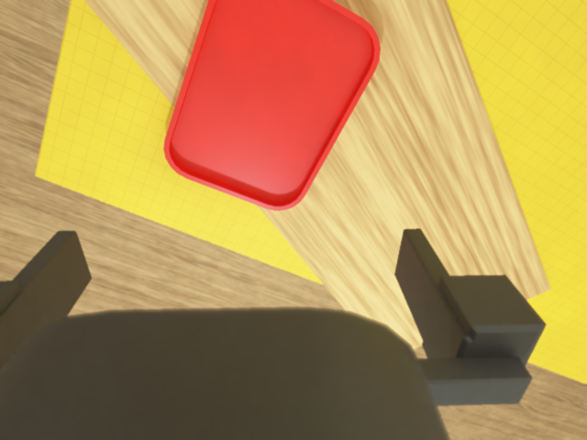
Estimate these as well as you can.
Question: Farther one, the spot at pixel column 471, row 271 or the tray located at column 269, row 95?
Answer: Looks like the spot at pixel column 471, row 271.

Question: Range to the spot at pixel column 135, row 126? I need it in cm. Roughly is fine.
Answer: Somewhere near 35cm.

Question: Depth estimate for the spot at pixel column 376, row 282, please. I need it in cm. Roughly is fine.
Answer: Roughly 48cm.

Question: Quick check: how far is the spot at pixel column 144, row 36 from the tray located at column 269, row 95? I need it in cm. Roughly is fine.
Answer: It's about 11cm.

Question: Compute the depth of the spot at pixel column 181, row 433 in camera coordinates. I need it in cm. Roughly is fine.
Answer: It's 4cm away.

